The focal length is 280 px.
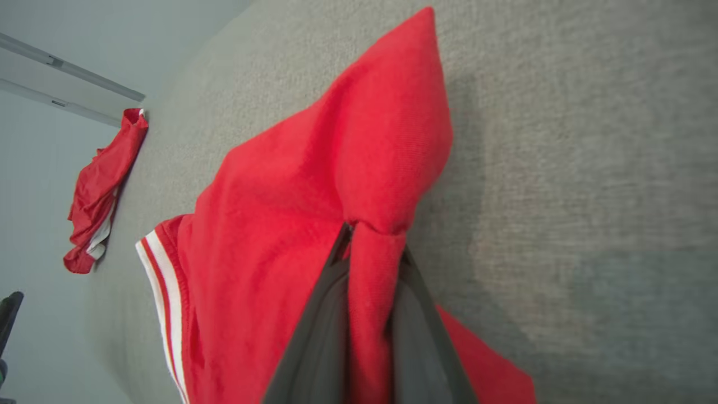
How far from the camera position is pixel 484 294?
0.337ft

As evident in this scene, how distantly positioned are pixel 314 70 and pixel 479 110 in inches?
4.46

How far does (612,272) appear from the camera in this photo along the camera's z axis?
0.276 feet

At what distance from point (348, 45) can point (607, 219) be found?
15.5cm

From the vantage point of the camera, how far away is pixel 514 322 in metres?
0.097

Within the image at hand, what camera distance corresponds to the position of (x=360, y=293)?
72 mm

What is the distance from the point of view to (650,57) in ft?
0.286

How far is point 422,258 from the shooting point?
0.387 ft

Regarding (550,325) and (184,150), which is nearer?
(550,325)

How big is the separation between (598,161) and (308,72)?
0.164 m

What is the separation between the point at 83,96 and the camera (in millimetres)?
814

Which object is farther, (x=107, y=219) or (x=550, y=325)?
(x=107, y=219)

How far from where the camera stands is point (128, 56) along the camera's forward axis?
28.72 inches

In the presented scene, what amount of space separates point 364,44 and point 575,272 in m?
0.149

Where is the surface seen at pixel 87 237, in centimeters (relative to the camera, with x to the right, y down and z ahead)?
(-39.6, 5.5, 39.0)

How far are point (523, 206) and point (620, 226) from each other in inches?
1.11

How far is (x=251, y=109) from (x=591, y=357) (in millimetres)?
239

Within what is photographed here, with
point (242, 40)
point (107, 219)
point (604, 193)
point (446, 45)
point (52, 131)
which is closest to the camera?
point (604, 193)

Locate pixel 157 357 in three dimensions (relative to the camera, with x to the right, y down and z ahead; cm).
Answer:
(-18.5, 14.5, 24.7)

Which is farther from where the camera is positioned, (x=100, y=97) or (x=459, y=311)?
(x=100, y=97)

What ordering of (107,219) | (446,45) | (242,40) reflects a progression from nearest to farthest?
(446,45) < (242,40) < (107,219)

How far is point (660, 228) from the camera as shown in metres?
0.079

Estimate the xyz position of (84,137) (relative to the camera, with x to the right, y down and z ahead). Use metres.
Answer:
(-0.834, -0.190, 0.810)
